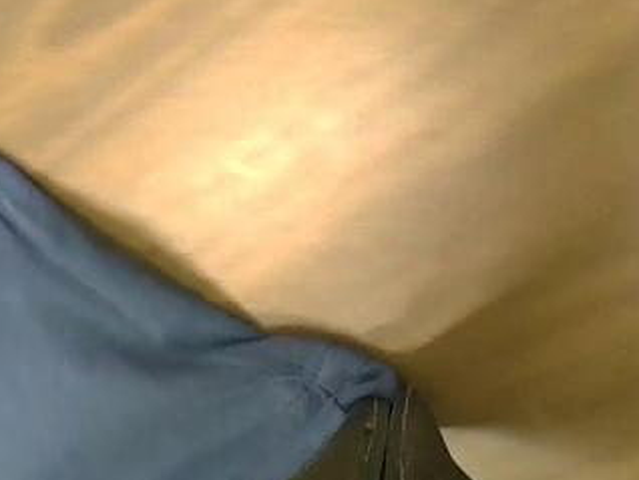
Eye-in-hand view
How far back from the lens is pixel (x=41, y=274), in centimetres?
approximately 16.3 centimetres

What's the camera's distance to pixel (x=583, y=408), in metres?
approximately 0.136 metres

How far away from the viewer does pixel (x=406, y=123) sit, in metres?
approximately 0.131 metres

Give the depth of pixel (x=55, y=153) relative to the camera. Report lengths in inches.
approximately 6.1 inches

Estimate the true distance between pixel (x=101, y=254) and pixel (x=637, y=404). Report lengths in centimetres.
approximately 10.3 centimetres

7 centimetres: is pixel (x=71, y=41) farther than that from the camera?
yep

